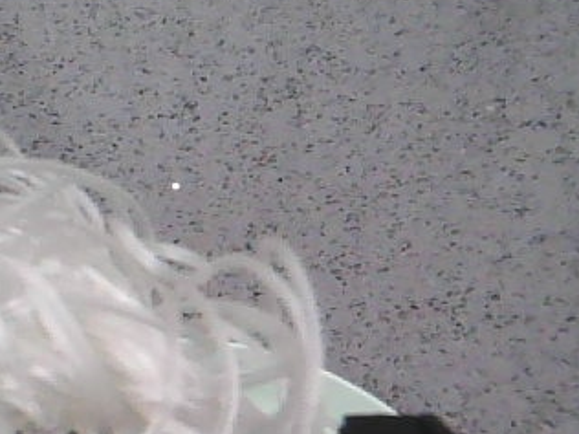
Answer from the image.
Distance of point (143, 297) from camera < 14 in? Yes
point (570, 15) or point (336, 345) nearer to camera Point (336, 345)
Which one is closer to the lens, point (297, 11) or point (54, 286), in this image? Point (54, 286)
